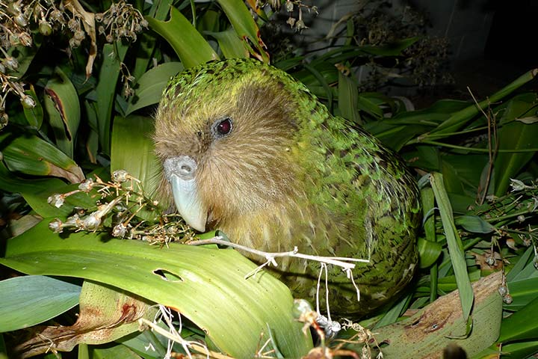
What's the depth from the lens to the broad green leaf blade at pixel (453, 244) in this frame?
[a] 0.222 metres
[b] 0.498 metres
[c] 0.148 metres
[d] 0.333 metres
[b]
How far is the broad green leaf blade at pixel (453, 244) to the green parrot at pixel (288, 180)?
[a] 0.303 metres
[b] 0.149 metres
[b]
